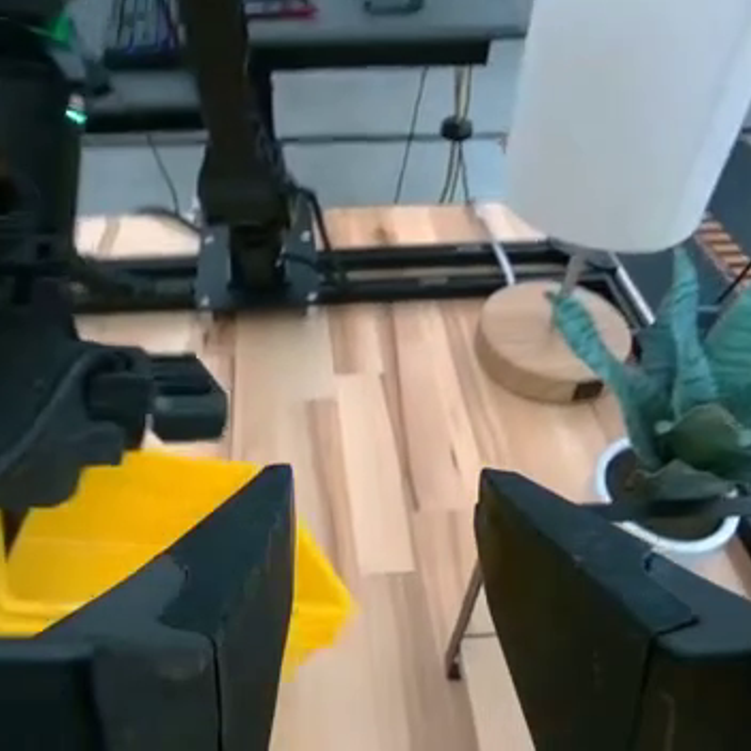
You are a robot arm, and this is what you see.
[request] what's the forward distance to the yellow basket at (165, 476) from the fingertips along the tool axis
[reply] Roughly 0.228 m.
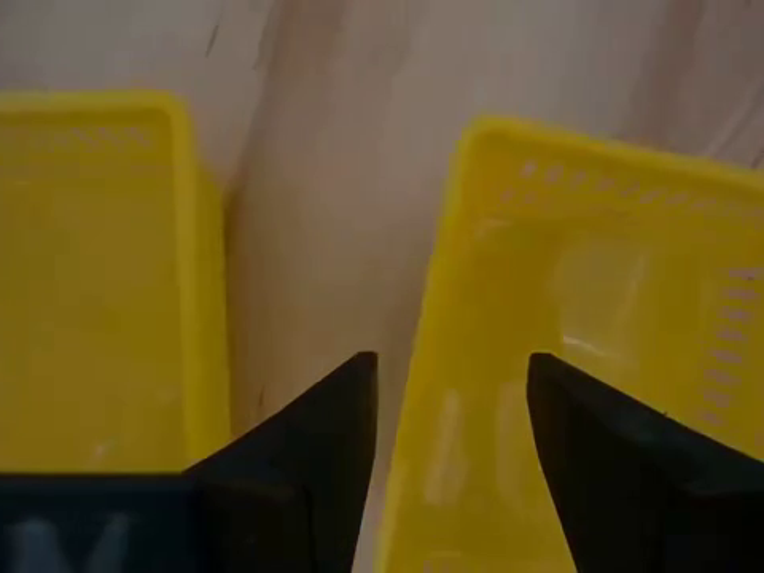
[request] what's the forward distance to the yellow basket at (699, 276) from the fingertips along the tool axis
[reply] Roughly 0.069 m.
